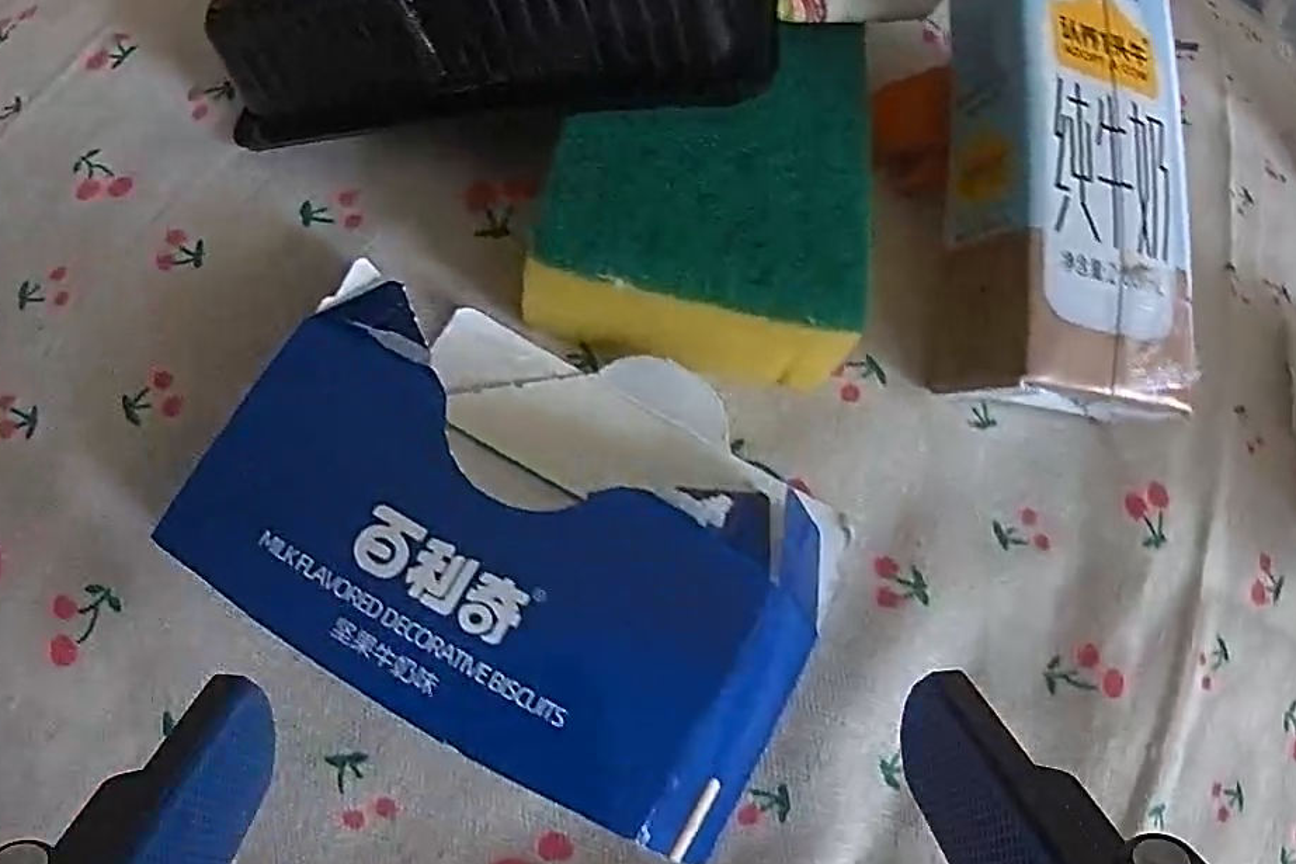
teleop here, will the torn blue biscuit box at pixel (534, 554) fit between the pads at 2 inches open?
Nope
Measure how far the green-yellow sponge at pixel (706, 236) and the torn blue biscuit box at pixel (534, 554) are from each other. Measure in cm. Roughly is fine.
6 centimeters
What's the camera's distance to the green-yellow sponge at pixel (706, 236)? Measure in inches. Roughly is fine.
6 inches
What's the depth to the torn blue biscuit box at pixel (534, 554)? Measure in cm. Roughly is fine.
13 centimeters
